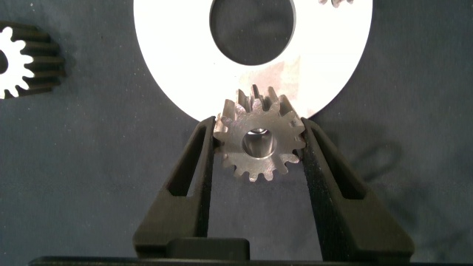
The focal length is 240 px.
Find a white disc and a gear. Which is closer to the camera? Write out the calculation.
White disc: at (199, 77), depth ≈ 14.8 cm
Gear: at (260, 128), depth ≈ 10.5 cm
Comparison: 10.5 < 14.8
Answer: gear
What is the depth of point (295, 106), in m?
0.155
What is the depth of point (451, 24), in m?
0.148
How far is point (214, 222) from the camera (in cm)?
19.0
